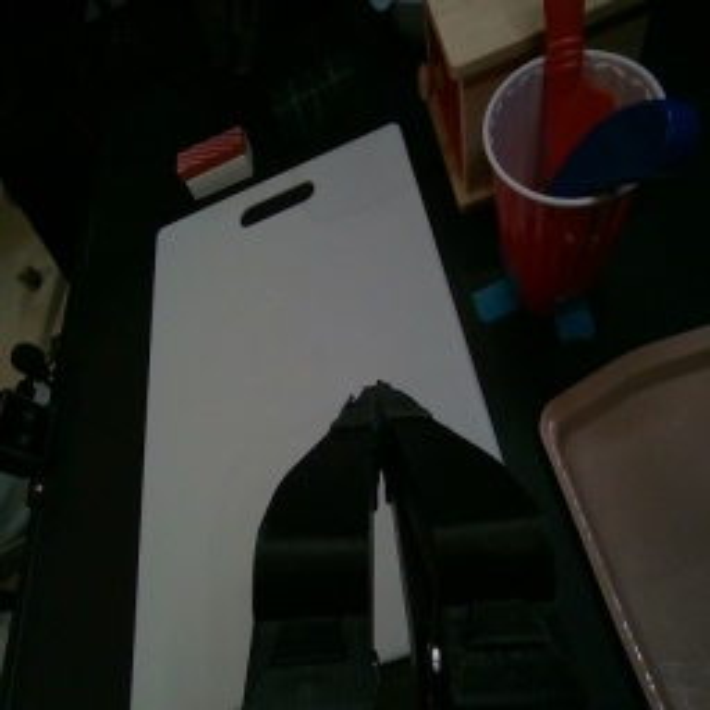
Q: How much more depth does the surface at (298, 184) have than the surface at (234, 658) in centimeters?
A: Approximately 16.9 centimetres
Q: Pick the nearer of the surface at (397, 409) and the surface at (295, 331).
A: The surface at (397, 409)
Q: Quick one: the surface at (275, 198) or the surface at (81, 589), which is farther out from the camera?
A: The surface at (275, 198)
